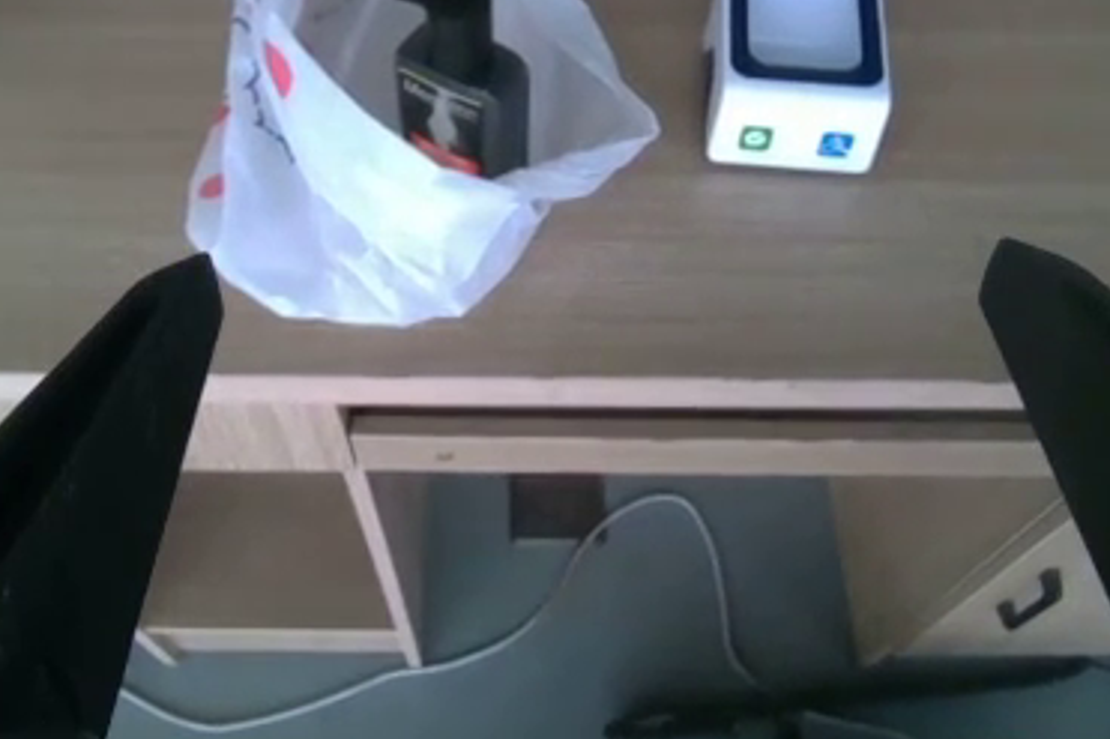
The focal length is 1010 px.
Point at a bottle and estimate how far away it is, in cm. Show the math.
Pixel: (462, 76)
Edges: (399, 77), (528, 77)
Span in pixels = 528 - 399 = 129 px
Physical span ~ 6.5 cm
Distance from the camera = focal length * physical span / span in pixels = 1010 * 6.5 / 129 = 50.9 cm
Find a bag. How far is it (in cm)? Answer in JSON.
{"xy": [363, 234], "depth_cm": 46.7}
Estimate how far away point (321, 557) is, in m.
1.09
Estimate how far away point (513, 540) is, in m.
1.22
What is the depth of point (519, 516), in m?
1.23
